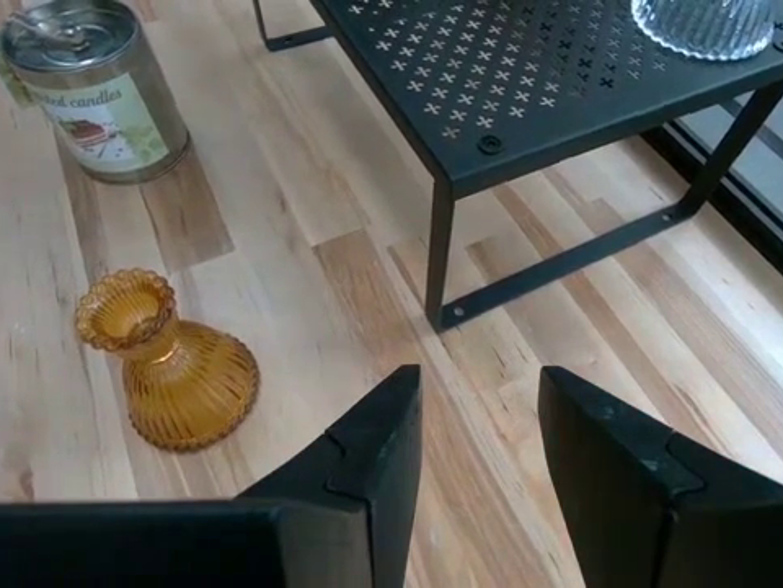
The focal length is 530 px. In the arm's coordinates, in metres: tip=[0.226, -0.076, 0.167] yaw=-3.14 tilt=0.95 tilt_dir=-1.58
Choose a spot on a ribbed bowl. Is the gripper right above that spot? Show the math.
Ribbed bowl: pixel (710, 30)
Spot straight below the gripper: (455, 539)
Offset right in the image ≈ 0.117 m
Offset up in the image ≈ 0.198 m
Image right, in the arm's axes = (cos(yaw), sin(yaw)) = (cos(-3.14), sin(-3.14)) = (-1.000, -0.002)
Image up, in the arm's axes = (-sin(yaw), cos(yaw)) = (0.002, -1.000)
Move = offset right × image right + offset up × image up = 0.117 × (-1.000, -0.002) + 0.198 × (0.002, -1.000) = (-0.117, -0.198) m
Target = tip + move = (0.226, -0.076) + (-0.117, -0.198) = (0.109, -0.274) m
Distance to move = √((-0.117)² + (-0.198)²) = 0.230 m
Lined up (within 0.02 m)? 0.230 ≥ 0.02, so no
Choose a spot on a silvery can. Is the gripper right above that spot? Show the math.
Silvery can: pixel (79, 56)
Spot straight below the gripper: (455, 539)
Offset right in the image ≈ -0.216 m
Offset up in the image ≈ 0.233 m
Image right, in the arm's axes = (cos(yaw), sin(yaw)) = (cos(-3.14), sin(-3.14)) = (-1.000, -0.002)
Image up, in the arm's axes = (-sin(yaw), cos(yaw)) = (0.002, -1.000)
Move = offset right × image right + offset up × image up = -0.216 × (-1.000, -0.002) + 0.233 × (0.002, -1.000) = (0.216, -0.233) m
Target = tip + move = (0.226, -0.076) + (0.216, -0.233) = (0.442, -0.309) m
Distance to move = √(0.216² + (-0.233)²) = 0.318 m
Lined up (within 0.02 m)? 0.318 ≥ 0.02, so no
